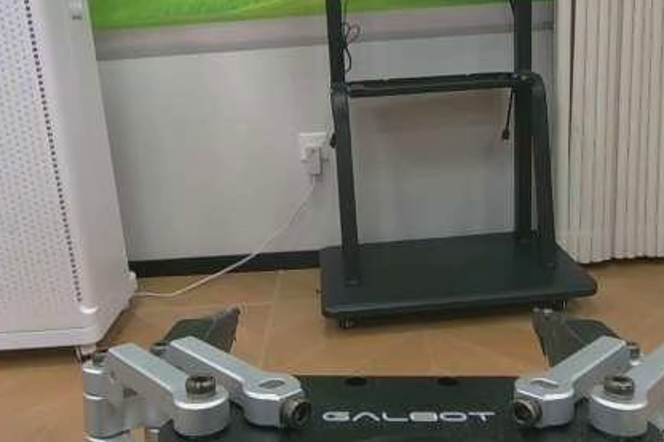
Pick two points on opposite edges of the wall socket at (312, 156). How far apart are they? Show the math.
Physical span ≈ 12.5 cm
Endpoints: (312, 133), (312, 174)
Apparent span = 174 - 133 = 41 px
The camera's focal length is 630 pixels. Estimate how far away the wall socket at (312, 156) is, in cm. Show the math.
Depth = focal length · physical span / apparent span = 630 · 12.5 / 41 = 192.1 cm
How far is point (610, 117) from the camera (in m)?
1.730
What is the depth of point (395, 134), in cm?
188.1
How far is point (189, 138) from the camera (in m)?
1.871
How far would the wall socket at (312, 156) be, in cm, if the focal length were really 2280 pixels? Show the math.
Depth = focal length · physical span / apparent span = 2280 · 12.5 / 41 = 695.1 cm
